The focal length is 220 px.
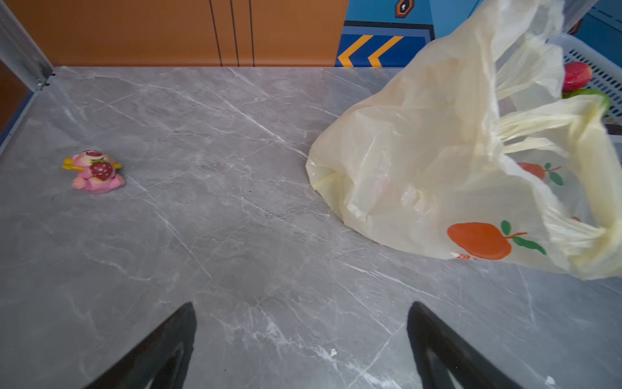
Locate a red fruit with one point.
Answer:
(577, 76)

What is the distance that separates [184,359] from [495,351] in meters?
0.340

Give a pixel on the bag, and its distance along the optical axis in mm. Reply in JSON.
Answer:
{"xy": [420, 169], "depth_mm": 221}

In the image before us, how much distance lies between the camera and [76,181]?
0.263m

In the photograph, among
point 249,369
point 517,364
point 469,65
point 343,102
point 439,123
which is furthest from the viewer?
point 343,102

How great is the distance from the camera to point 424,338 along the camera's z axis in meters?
0.080

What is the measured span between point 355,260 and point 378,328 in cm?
7.5

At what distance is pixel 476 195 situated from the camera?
19.3 centimetres

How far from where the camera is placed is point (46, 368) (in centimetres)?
20.3

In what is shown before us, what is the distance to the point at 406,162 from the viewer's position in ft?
0.759

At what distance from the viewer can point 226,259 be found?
27.1cm

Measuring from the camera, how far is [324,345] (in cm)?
23.8

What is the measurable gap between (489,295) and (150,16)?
69.8 centimetres

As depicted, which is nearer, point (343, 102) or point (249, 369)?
point (249, 369)

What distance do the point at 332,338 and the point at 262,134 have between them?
0.303 meters

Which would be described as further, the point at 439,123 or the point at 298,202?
the point at 298,202

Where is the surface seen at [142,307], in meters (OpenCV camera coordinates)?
(-0.174, 0.118, 0.235)

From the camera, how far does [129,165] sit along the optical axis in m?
0.321

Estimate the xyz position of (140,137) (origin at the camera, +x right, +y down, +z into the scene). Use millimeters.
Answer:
(-261, -79, 349)

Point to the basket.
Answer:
[599, 57]
